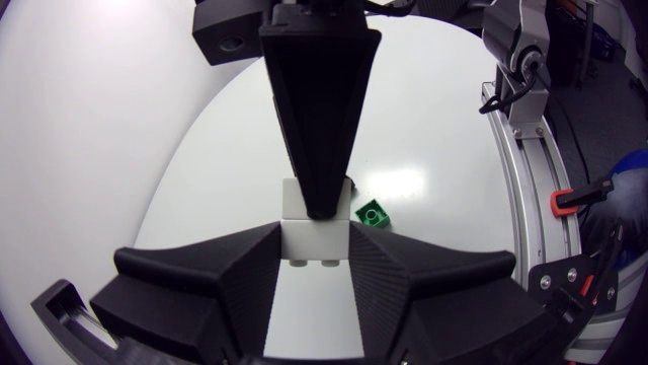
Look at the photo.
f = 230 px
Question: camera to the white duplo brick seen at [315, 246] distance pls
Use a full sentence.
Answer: The depth of the white duplo brick seen at [315, 246] is 10.1cm.

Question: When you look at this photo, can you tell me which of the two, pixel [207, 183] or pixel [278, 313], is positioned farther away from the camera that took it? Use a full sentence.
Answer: Given pixel [207, 183] and pixel [278, 313], the farther one from the lens is pixel [207, 183].

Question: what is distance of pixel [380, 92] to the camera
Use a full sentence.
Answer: In this image, the depth of pixel [380, 92] is roughly 40.7cm.

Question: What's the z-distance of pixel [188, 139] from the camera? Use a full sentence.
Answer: Looking through the camera, pixel [188, 139] is about 69.4cm away.

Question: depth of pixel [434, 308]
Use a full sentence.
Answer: Measured from the camera, pixel [434, 308] is 3.4cm away.

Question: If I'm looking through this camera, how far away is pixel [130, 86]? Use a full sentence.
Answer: Pixel [130, 86] is at a depth of 54.6cm.

